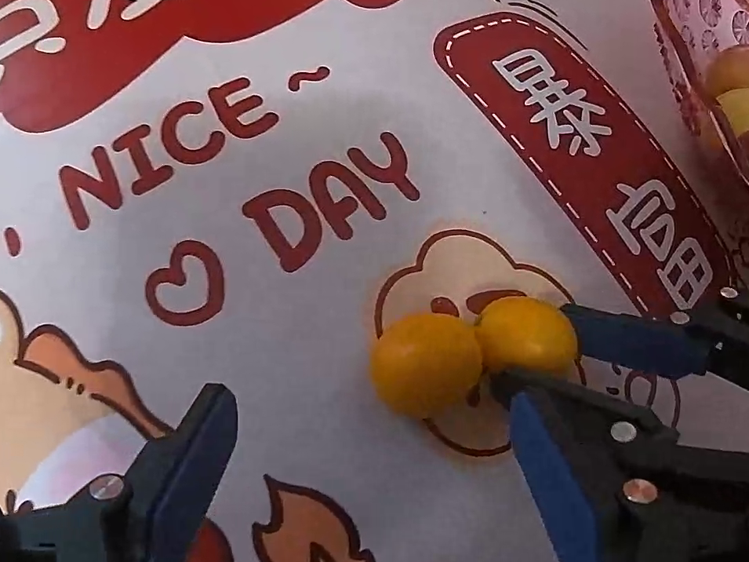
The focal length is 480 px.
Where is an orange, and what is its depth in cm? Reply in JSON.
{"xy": [424, 362], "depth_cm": 14.0}
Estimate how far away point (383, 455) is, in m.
0.154
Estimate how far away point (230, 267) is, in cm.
16.7
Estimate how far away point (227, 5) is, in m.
0.210
